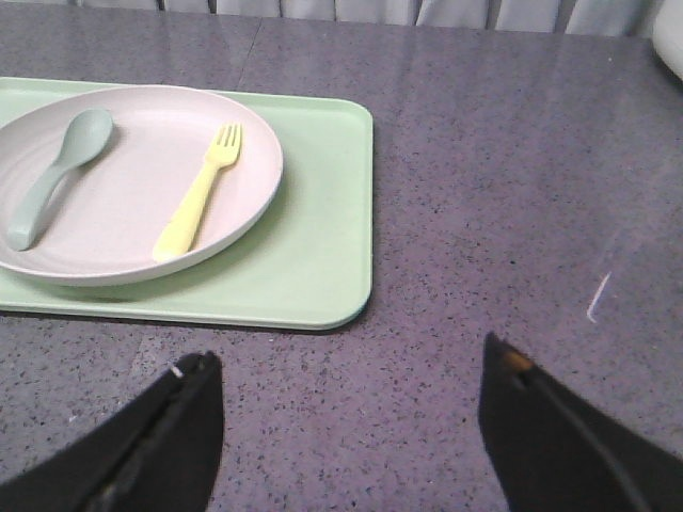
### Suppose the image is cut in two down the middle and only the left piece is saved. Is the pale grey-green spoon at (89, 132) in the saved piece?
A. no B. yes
B

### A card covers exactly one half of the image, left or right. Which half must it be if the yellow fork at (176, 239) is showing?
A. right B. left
A

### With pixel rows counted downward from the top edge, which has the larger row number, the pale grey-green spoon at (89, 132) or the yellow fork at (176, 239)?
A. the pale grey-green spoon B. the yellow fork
B

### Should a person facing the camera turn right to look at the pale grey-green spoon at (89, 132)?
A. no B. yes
B

